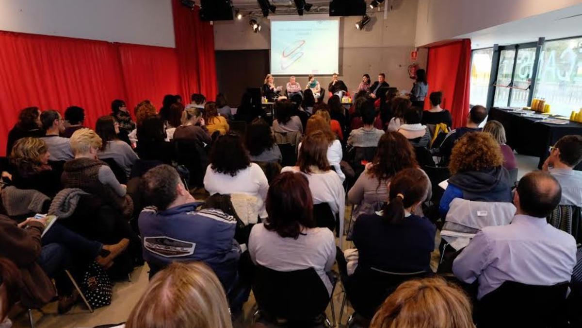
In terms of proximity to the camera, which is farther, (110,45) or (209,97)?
(209,97)

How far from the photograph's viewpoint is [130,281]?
2.82m

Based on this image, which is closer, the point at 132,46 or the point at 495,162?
the point at 495,162

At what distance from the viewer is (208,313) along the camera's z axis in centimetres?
84

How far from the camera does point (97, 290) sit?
2504 millimetres

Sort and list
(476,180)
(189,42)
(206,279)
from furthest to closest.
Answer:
(189,42)
(476,180)
(206,279)

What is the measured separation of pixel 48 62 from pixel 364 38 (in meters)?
8.39

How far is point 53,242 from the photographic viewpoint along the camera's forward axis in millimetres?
2225

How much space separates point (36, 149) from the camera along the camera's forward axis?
8.36 feet

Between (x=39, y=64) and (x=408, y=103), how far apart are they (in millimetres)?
5236

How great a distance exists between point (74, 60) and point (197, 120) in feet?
8.91

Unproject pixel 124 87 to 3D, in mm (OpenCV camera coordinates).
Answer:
(-3309, -1522, 6777)

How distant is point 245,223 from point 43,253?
1.25 meters

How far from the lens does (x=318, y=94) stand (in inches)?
382

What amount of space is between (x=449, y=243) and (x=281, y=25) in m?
9.70

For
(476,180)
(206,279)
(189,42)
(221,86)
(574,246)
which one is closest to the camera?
(206,279)

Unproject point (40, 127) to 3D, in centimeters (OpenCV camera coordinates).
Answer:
(-276, -41, 376)

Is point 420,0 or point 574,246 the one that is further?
point 420,0

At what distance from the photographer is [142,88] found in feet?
24.0

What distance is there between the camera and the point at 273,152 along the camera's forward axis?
346cm

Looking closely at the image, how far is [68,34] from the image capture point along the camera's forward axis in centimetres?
548

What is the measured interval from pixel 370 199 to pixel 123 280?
213 cm

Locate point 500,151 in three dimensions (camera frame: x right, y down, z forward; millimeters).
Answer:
(1455, -84, 2367)
